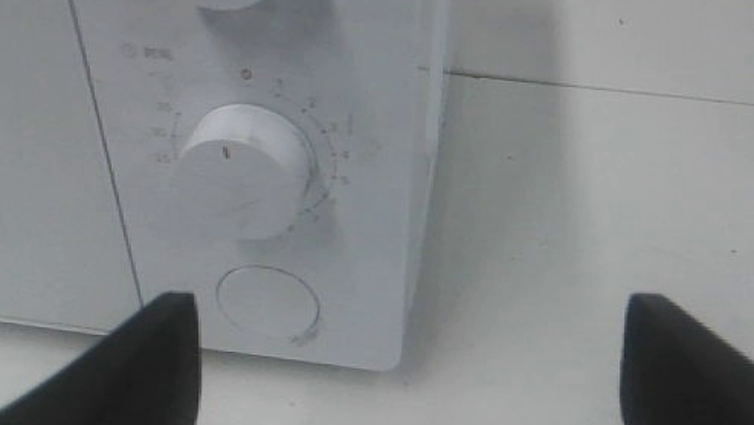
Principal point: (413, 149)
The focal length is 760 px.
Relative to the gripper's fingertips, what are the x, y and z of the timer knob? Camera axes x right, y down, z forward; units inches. (-1.9, -1.0, 3.4)
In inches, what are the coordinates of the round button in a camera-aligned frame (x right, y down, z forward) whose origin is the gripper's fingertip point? (-2.0, 0.9, 5.5)
